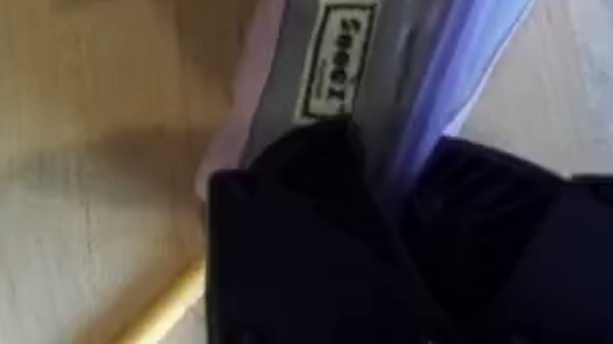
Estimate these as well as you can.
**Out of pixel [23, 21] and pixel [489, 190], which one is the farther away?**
pixel [23, 21]

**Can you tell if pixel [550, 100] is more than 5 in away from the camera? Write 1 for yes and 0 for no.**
1

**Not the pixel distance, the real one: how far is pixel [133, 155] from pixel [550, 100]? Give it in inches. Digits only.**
5.8

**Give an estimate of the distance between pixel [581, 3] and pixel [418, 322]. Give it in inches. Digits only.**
7.1

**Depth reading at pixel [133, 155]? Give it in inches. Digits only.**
10.3

